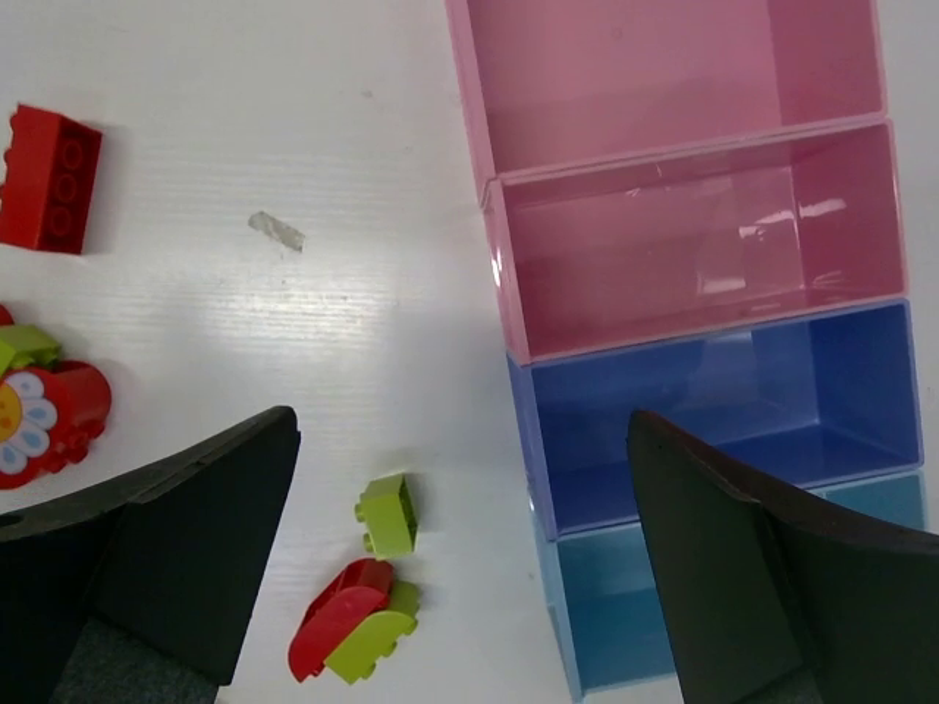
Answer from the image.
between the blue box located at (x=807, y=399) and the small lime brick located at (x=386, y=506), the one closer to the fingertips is the small lime brick.
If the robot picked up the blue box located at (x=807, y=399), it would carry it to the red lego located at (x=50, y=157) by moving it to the left in the frame.
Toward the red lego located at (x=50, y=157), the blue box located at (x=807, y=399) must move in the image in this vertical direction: up.
